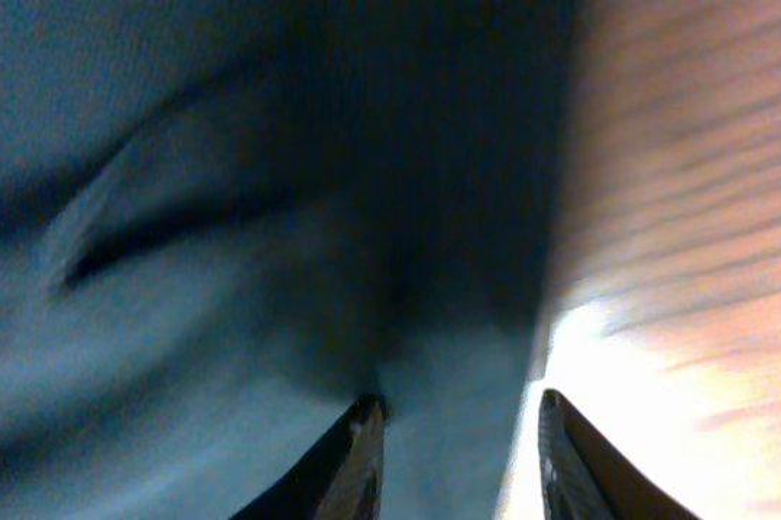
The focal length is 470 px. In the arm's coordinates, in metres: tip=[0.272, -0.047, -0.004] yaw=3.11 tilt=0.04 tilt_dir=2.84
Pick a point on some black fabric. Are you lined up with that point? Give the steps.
Black fabric: pixel (276, 158)
Spot straight below the gripper: (454, 380)
Error right in the picture ≈ -0.033 m
Error up in the picture ≈ 0.052 m
Picture right, in the arm's axes = (cos(yaw), sin(yaw)) = (cos(3.11), sin(3.11)) = (-1.000, 0.032)
Picture up, in the arm's axes = (-sin(yaw), cos(yaw)) = (-0.032, -1.000)
Move = error right × picture right + error up × picture up = -0.033 × (-1.000, 0.032) + 0.052 × (-0.032, -1.000) = (0.031, -0.053) m
Target = tip + move = (0.272, -0.047) + (0.031, -0.053) = (0.303, -0.100) m
Length of the move = √(0.031² + (-0.053)²) = 0.061 m
Lined up (within 0.02 m)? 0.061 ≥ 0.02, so no
